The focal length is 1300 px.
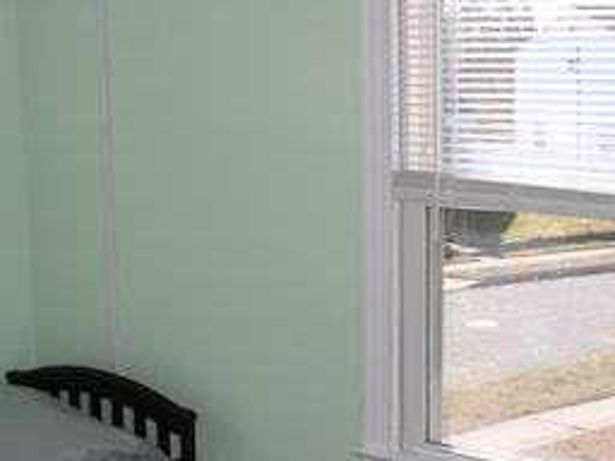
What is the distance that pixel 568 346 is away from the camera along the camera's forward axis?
3354 mm

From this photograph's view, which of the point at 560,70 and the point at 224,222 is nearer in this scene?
the point at 560,70

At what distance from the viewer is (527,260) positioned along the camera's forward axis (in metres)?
3.37

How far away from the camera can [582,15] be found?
10.3ft

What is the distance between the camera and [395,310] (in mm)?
3570

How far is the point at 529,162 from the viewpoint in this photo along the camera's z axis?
3.27 meters

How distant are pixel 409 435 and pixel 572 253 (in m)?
0.72

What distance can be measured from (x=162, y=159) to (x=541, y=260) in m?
1.28

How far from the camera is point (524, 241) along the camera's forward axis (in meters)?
3.36

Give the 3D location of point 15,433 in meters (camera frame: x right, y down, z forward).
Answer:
(-0.86, 0.60, 3.76)

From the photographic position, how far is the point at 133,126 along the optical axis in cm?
409

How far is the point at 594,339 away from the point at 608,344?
42 mm

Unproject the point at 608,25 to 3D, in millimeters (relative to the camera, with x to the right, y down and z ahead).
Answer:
(703, -478, 3111)

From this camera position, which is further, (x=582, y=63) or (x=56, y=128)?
(x=56, y=128)

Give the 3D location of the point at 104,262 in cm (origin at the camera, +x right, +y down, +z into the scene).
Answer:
(-67, 11, 423)

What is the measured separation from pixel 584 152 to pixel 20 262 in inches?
82.9

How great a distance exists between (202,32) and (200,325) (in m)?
0.89

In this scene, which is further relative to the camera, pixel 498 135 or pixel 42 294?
pixel 42 294

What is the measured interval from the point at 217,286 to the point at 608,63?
4.57 feet

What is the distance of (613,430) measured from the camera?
3283 millimetres

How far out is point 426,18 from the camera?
3409 millimetres
